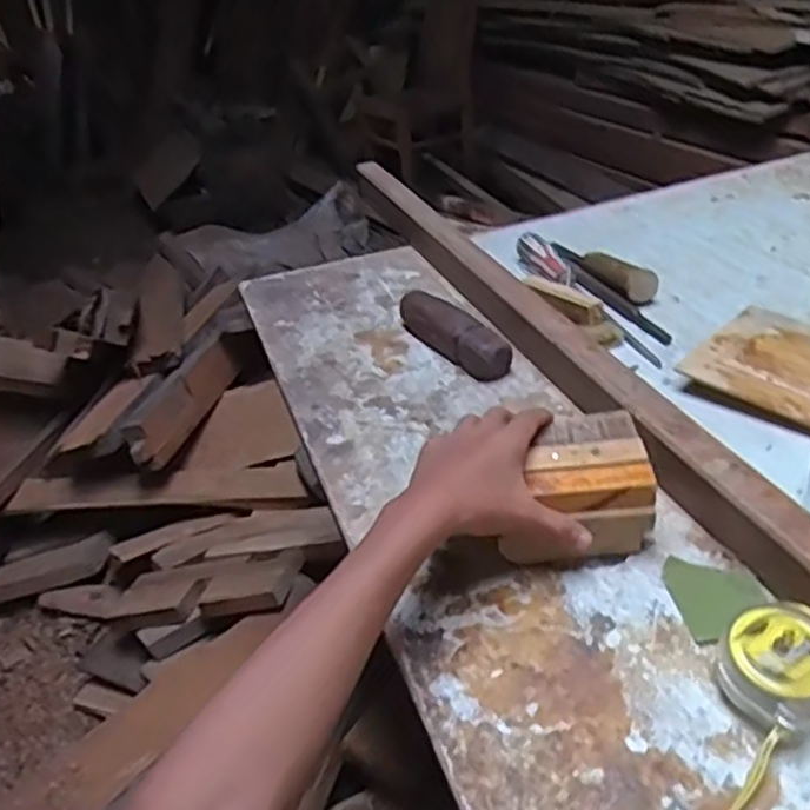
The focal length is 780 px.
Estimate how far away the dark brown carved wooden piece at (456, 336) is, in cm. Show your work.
Edges: (402, 297), (509, 372)
Actual size ≈ 13.0 cm
Size in the image = √((509 - 402)² + (372 - 297)²) = 131 px
Distance from the camera = focal length × actual size / size in the image = 780 × 13.0 / 131 = 77.4 cm
